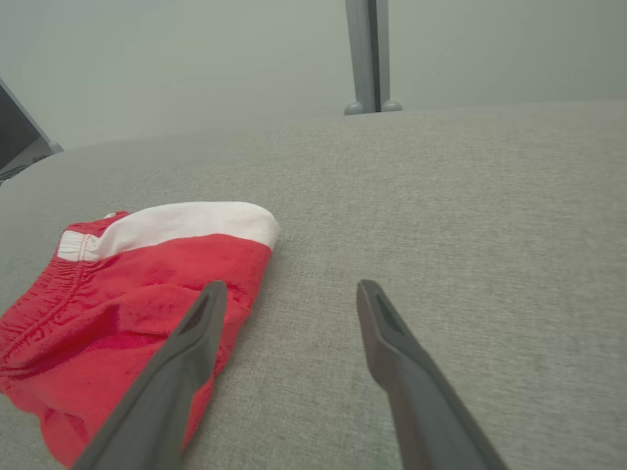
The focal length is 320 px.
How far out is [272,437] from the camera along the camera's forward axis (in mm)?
141

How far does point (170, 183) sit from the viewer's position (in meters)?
0.326

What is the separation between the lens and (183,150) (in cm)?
39.3

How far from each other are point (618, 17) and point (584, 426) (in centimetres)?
61.7

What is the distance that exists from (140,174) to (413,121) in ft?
0.988

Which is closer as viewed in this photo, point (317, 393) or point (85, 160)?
point (317, 393)

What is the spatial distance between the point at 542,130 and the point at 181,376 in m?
0.323

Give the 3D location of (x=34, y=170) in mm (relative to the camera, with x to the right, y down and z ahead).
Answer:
(-474, -112, 506)

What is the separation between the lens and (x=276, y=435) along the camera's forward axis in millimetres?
141

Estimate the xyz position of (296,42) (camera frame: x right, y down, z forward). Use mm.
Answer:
(-36, -366, 633)

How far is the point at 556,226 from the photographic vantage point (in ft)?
0.647

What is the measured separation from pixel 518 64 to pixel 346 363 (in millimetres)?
613

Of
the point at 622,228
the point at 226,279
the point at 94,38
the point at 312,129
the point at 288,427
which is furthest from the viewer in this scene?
the point at 94,38

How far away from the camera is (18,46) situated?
0.765 metres

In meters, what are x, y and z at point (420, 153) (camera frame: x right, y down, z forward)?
(0.088, -0.067, 0.280)

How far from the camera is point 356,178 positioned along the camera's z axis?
10.50 inches

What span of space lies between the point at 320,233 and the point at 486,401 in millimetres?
135

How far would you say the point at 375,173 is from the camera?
0.267 meters

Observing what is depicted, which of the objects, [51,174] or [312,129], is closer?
[312,129]

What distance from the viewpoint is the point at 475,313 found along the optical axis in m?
0.166

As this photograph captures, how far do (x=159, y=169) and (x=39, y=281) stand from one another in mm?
199

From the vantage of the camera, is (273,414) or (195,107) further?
(195,107)

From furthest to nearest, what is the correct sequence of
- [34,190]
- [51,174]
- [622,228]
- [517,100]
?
1. [517,100]
2. [51,174]
3. [34,190]
4. [622,228]
